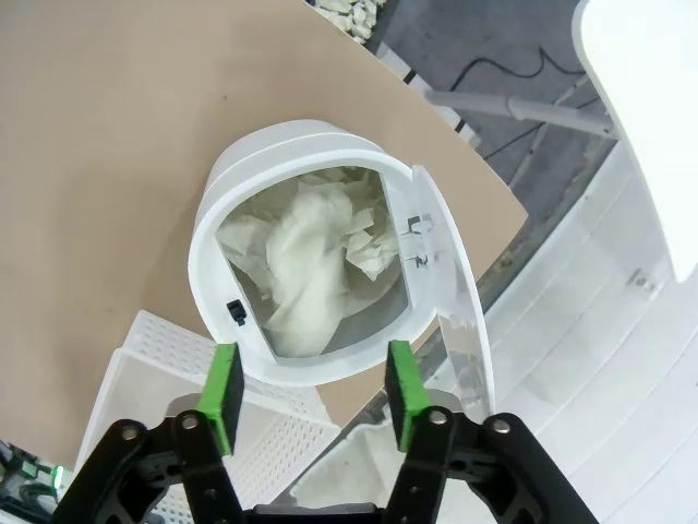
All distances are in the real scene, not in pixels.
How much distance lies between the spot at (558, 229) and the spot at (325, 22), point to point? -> 1531 mm
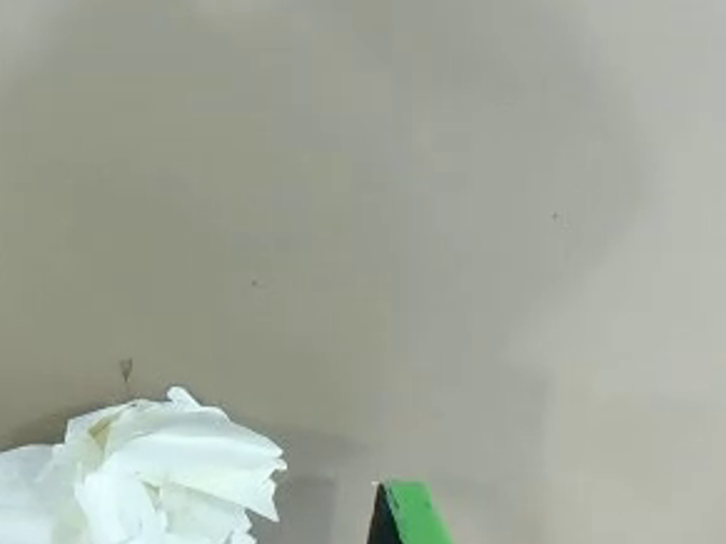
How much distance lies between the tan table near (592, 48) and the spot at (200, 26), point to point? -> 61 mm
